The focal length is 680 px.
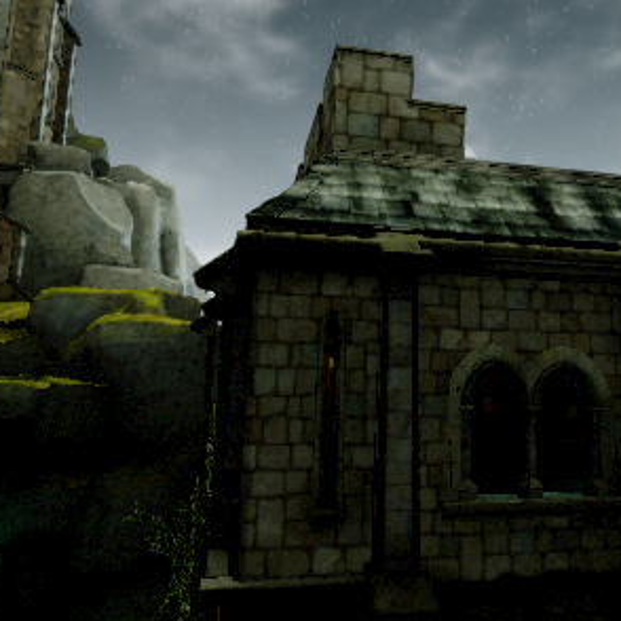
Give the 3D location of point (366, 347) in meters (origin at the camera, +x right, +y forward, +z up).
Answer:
(0.80, 9.00, -0.46)

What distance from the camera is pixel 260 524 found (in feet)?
28.2

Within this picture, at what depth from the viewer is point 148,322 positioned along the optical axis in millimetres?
22173

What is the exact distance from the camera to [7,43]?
31743mm

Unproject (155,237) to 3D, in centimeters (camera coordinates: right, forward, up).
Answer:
(-784, 3690, 398)

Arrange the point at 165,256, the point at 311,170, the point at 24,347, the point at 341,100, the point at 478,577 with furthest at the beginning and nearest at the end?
the point at 165,256 → the point at 24,347 → the point at 341,100 → the point at 311,170 → the point at 478,577

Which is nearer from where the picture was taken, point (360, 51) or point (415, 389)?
point (415, 389)

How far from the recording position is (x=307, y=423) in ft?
28.9

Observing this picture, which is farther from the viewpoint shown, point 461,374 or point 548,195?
point 548,195

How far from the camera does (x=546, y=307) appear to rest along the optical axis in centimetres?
921

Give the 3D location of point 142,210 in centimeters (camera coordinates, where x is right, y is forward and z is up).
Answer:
(-817, 3544, 520)

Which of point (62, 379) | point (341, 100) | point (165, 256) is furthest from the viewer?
point (165, 256)

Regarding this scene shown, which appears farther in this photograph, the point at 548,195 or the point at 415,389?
the point at 548,195

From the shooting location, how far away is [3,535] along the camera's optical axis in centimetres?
2062

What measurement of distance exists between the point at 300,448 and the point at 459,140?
5.75m

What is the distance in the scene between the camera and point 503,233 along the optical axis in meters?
9.39

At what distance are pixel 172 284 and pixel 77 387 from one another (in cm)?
1038

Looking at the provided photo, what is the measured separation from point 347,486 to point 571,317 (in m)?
3.88

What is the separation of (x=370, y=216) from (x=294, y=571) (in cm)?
467

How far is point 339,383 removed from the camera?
892 cm

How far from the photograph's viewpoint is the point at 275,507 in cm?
864

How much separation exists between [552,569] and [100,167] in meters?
38.6

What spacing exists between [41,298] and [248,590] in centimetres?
1791
